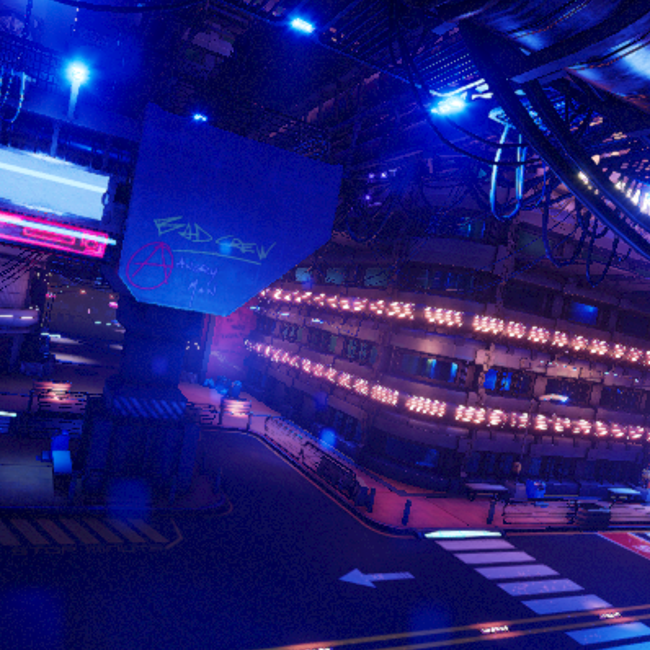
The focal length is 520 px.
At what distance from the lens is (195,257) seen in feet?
56.3

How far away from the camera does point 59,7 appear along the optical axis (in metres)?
41.9

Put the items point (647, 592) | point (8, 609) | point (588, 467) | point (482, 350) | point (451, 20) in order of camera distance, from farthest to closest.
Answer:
point (588, 467) > point (482, 350) > point (647, 592) > point (8, 609) > point (451, 20)

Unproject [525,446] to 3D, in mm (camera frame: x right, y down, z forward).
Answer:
(11078, 6900, 30885)

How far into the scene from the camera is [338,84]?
2384 cm

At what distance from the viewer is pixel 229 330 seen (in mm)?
46245

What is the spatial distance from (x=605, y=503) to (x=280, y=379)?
22.4 metres

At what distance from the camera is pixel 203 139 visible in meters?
16.9

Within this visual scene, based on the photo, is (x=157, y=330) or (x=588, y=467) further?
(x=588, y=467)

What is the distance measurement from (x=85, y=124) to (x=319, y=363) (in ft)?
75.8

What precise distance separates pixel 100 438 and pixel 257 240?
9229 mm

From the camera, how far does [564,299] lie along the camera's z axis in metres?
31.9

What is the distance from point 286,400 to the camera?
40185 mm

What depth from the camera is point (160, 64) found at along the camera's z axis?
3257 centimetres

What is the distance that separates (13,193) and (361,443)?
72.2 feet

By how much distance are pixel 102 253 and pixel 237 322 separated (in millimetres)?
29946

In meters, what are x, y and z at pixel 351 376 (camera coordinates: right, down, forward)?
(1.44, 3.11, 31.70)

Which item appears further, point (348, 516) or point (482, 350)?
point (482, 350)

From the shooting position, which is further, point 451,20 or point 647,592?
point 647,592

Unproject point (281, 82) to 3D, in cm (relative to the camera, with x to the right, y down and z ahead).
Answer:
(-229, -1208, 2609)

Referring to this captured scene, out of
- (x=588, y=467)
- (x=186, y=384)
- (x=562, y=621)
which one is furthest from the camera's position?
(x=186, y=384)

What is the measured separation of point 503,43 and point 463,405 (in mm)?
24783

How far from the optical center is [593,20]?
3921 millimetres
